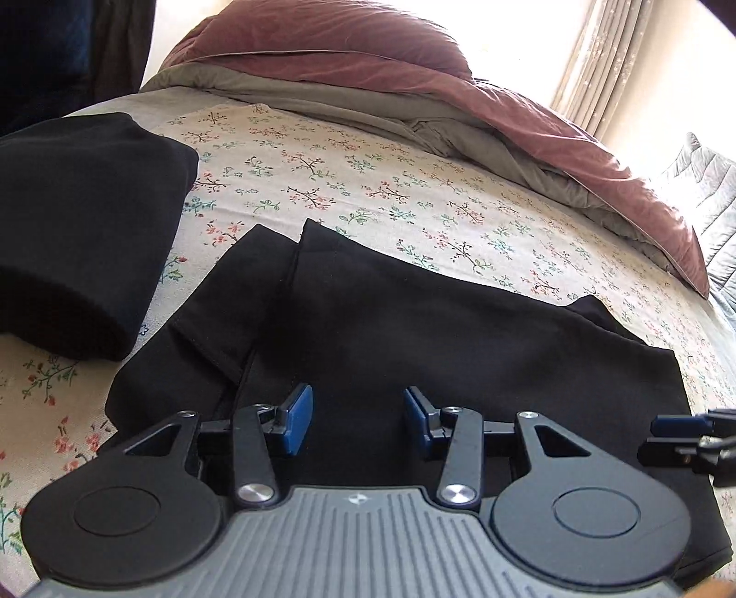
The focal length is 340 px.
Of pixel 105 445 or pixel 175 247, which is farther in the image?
pixel 175 247

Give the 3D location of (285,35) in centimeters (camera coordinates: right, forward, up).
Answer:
(-14.8, 51.3, 56.9)

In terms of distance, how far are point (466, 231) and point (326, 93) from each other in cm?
42.2

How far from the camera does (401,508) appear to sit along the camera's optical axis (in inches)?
2.19

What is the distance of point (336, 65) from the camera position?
21.42 inches

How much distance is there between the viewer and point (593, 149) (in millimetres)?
572

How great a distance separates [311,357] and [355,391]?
2.6 centimetres

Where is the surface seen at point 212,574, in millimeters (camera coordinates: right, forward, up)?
(-22, 37, -39)

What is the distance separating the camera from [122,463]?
59 mm

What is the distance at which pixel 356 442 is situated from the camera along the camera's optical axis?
0.14m

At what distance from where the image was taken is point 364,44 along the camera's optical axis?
0.53m

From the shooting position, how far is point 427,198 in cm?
39.4

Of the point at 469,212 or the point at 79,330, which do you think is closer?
the point at 79,330

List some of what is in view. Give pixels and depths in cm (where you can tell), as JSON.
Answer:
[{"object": "black pants", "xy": [414, 331]}, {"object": "bed", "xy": [321, 175], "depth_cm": 36.5}, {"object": "dusty-pink duvet", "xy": [368, 60], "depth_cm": 53.8}]

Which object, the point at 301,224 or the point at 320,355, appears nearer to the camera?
the point at 320,355

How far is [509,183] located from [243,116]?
49.3 cm

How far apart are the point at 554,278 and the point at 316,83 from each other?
0.56m

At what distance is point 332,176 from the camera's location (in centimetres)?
36.8
